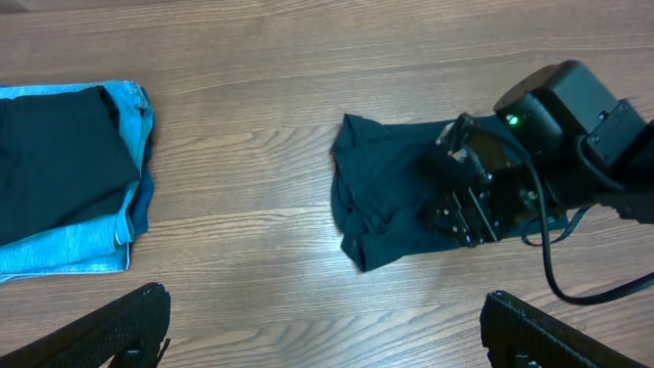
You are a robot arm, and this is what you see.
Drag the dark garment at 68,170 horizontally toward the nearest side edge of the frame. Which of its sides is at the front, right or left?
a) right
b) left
b
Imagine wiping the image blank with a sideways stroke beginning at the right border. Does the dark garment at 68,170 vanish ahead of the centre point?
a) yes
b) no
b
